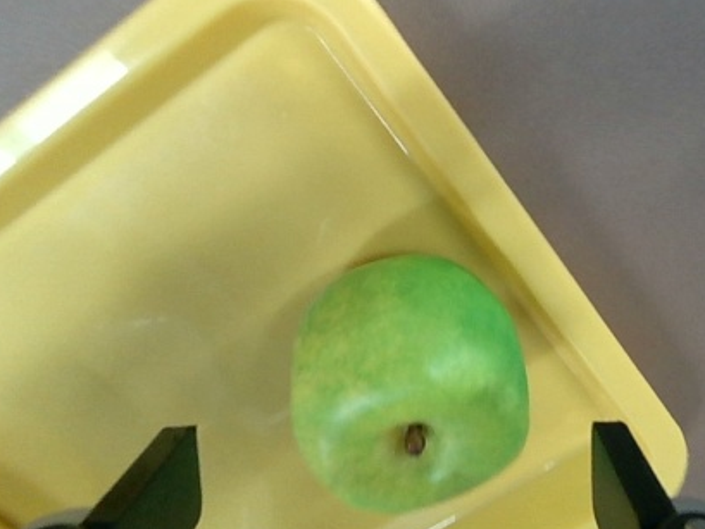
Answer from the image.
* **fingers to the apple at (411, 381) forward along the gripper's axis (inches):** 1.1
